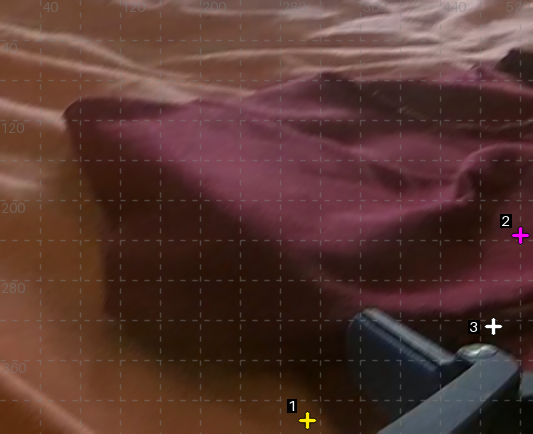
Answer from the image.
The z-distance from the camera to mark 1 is 16.5 cm.
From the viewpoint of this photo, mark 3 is 18.1 cm away.
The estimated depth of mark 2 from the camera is 22.8 cm.
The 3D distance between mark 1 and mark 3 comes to 6.4 cm.
